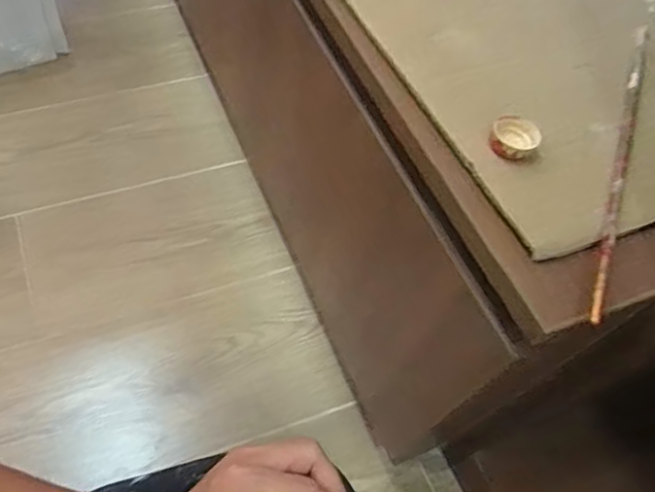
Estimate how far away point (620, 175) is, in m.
0.381
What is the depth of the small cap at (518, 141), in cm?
37.5
